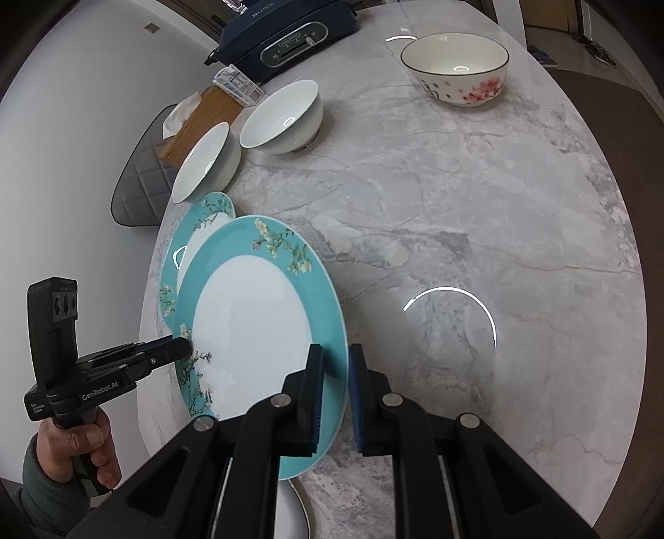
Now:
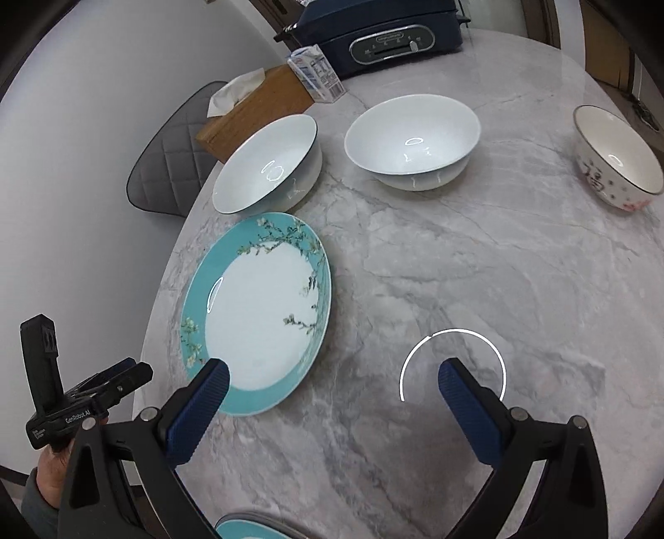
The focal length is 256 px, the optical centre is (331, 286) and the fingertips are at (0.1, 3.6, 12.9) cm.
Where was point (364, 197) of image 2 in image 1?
[267, 168]
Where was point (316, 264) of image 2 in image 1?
[233, 218]
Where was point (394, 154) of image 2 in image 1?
[269, 130]
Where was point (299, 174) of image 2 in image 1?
[221, 163]
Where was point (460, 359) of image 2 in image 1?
[322, 251]
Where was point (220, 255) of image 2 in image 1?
[182, 235]
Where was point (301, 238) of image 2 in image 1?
[225, 205]
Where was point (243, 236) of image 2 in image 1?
[194, 217]
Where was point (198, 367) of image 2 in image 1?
[172, 315]
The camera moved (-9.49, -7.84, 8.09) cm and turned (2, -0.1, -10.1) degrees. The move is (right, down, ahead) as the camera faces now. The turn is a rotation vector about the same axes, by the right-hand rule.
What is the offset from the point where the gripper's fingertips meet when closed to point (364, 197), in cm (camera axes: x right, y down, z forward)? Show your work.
Same point in image 1: (267, 168)
Lens distortion: too large to triangulate
Depth ≈ 24.9 cm
Right of the camera ≈ 3.5 cm
Down from the camera ≈ -9.1 cm
Offset = (right, down, depth) − fingertips = (3.5, -9.1, 24.9) − (0.1, 3.6, 12.9) = (3.4, -12.7, 12.0) cm
Would closing now pinch that exact spot? no
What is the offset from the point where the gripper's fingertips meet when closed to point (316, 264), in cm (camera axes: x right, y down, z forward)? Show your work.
Same point in image 1: (233, 218)
Lens distortion: too large to triangulate
Depth ≈ 22.8 cm
Right of the camera = (x − centre x) × depth / focal length = (316 − 331) × 22.8 / 256 = -1.3 cm
Down from the camera = (y − centre y) × depth / focal length = (264 − 286) × 22.8 / 256 = -2.0 cm
Offset = (right, down, depth) − fingertips = (-1.3, -2.0, 22.8) − (0.1, 3.6, 12.9) = (-1.4, -5.6, 9.9) cm
Would closing now pinch that exact spot? no
